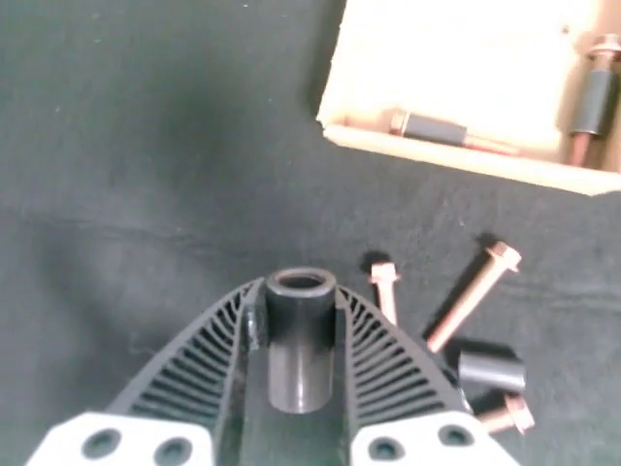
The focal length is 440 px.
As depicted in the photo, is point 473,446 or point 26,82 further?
point 26,82

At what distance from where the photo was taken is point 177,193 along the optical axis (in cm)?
32.7

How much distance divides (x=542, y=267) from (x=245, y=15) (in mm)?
253

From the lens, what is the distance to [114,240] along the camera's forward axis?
342 millimetres

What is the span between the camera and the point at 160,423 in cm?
7.7

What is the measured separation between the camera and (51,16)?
0.35 metres

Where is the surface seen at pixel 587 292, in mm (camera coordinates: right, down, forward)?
(160, 38, 251)

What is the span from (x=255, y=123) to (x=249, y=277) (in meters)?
0.11

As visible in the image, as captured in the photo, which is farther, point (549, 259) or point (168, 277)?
point (168, 277)

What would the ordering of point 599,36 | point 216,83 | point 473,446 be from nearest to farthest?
point 473,446
point 599,36
point 216,83

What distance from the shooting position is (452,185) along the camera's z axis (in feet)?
0.90

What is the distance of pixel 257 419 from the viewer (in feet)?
1.01

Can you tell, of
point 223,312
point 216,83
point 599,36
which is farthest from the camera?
point 216,83

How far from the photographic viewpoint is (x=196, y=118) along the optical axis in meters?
0.32

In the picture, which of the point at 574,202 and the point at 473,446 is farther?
the point at 574,202

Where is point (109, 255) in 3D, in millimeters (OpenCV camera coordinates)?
(-152, 23, 343)

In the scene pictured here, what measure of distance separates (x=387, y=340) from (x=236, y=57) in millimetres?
262

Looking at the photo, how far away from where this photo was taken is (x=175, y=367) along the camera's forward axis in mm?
94

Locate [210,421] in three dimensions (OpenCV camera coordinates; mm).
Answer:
(-18, 36, 82)

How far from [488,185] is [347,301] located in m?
0.18

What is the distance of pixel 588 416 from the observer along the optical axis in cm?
25.0

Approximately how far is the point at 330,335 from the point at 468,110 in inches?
7.56

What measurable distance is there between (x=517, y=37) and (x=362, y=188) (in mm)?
124
